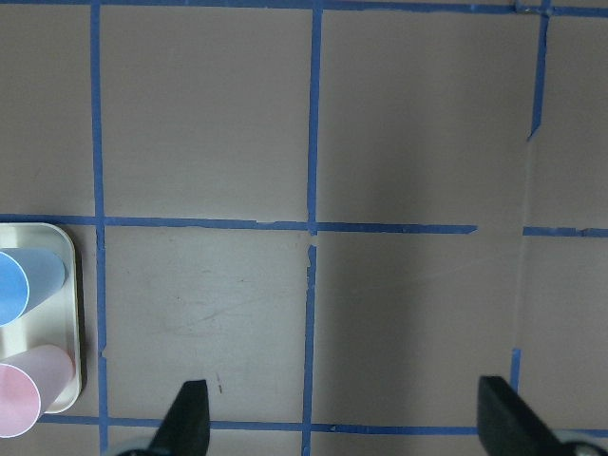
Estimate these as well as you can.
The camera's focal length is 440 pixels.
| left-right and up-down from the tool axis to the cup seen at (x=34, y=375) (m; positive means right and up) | -0.284, -0.118 |
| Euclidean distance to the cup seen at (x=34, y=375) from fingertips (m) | 0.404 |
